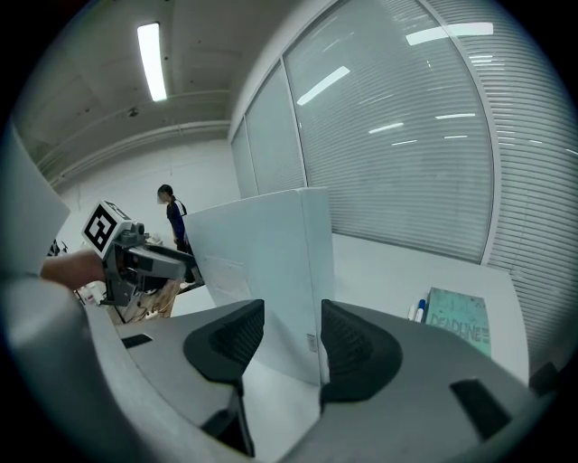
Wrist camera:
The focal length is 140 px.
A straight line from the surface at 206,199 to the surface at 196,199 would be 218 millimetres long.
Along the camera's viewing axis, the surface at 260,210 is 106 millimetres out.
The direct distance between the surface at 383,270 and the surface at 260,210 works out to 560 millimetres.
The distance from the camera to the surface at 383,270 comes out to 470 millimetres.
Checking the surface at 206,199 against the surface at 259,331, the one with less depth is the surface at 259,331.
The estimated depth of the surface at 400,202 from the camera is 562 millimetres.
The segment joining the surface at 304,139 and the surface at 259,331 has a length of 1180 millimetres.
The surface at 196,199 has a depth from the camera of 2598 millimetres.
